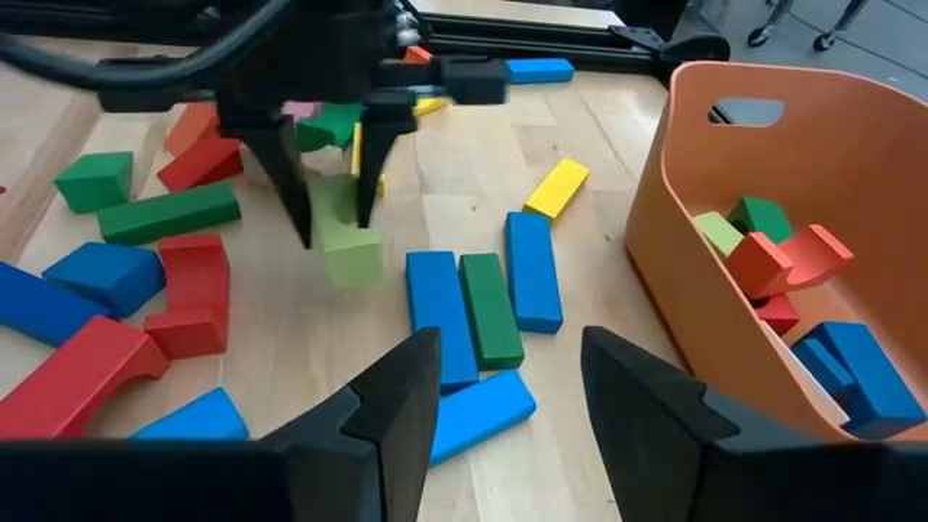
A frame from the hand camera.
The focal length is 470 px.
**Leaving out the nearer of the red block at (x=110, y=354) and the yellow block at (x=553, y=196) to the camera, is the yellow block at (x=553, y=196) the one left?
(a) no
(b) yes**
(b) yes

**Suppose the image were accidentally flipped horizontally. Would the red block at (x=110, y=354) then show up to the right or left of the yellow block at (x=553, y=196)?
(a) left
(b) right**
(b) right

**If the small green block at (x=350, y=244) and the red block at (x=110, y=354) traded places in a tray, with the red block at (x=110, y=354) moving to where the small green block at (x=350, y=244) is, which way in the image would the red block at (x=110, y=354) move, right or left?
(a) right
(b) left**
(a) right

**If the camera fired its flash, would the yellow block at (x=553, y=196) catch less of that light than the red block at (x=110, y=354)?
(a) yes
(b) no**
(a) yes

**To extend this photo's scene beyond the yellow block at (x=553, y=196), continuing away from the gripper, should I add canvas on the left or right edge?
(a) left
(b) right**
(b) right

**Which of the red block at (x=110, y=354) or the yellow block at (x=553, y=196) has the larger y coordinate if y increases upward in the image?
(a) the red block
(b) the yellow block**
(b) the yellow block

